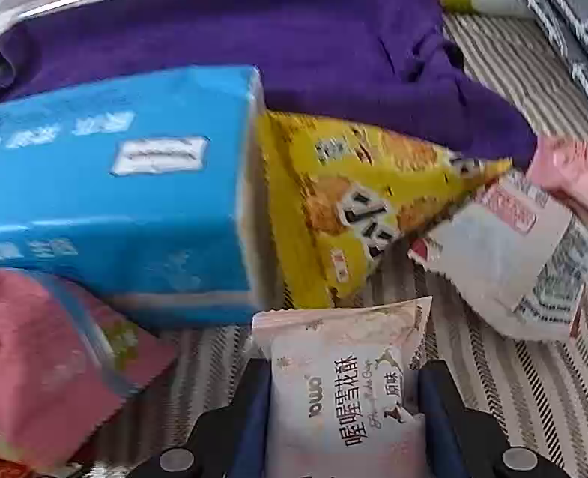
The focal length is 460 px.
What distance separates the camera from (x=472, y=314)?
0.498 ft

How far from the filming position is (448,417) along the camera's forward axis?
8.5 cm

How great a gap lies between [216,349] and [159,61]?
0.770ft

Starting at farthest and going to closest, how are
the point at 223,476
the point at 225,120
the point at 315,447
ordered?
the point at 225,120 > the point at 315,447 > the point at 223,476

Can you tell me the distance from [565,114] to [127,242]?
256mm

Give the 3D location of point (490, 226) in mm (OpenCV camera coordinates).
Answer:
(67, -5, 147)

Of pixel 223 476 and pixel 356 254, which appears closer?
pixel 223 476

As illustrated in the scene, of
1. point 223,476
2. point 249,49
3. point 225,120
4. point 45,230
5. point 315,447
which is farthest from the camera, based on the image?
point 249,49

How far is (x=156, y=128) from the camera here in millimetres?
136

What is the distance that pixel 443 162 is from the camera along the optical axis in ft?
0.467

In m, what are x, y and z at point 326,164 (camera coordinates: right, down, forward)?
(0.009, -0.022, 0.133)

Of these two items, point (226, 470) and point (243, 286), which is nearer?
point (226, 470)

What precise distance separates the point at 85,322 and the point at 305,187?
0.074m

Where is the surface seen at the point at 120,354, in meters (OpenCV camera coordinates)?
(-0.052, 0.033, 0.126)

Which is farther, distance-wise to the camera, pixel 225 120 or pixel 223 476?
pixel 225 120

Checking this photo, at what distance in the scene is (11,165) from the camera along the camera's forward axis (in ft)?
0.438

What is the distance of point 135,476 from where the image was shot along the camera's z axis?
2.78 inches

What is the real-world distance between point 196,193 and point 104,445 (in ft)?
0.278

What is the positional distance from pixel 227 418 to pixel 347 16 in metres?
0.311

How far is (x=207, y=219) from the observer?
0.115 meters

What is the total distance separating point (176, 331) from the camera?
0.155 metres

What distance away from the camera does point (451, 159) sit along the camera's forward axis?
0.470 ft

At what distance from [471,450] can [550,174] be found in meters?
0.146
